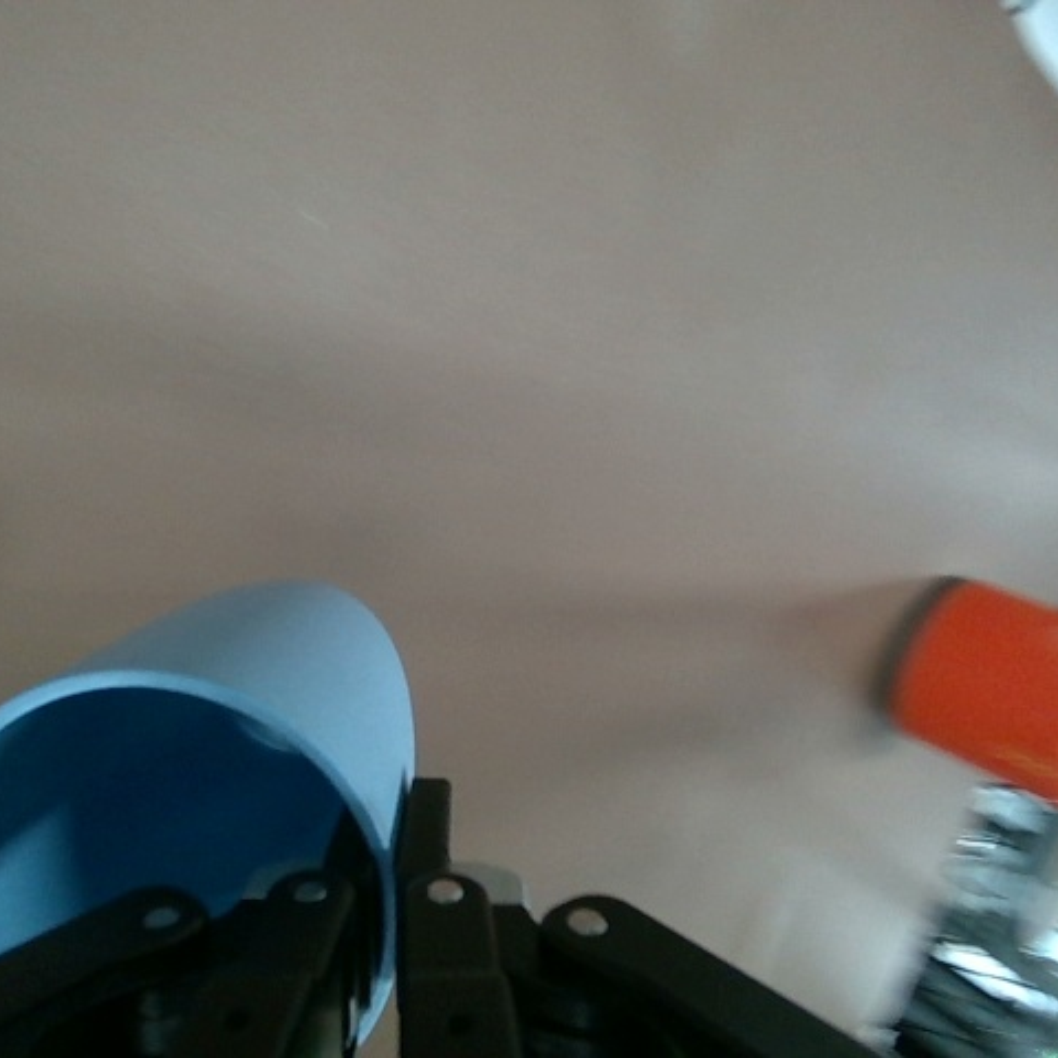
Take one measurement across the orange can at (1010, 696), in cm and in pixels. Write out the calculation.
Physical size ≈ 16.2 cm
Edge pixels: (978, 765), (1053, 608)
Size in pixels = √((1053 − 978)² + (765 − 608)²) = 174 px
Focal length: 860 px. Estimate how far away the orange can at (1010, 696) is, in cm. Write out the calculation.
Distance from the camera = focal length × physical size / size in pixels = 860 × 16.2 / 174 = 80.1 cm
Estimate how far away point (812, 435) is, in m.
0.64
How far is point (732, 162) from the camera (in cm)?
49.7
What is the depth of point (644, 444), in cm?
53.3
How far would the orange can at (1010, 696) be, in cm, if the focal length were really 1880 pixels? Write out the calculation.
Distance from the camera = focal length × physical size / size in pixels = 1880 × 16.2 / 174 = 175.0 cm
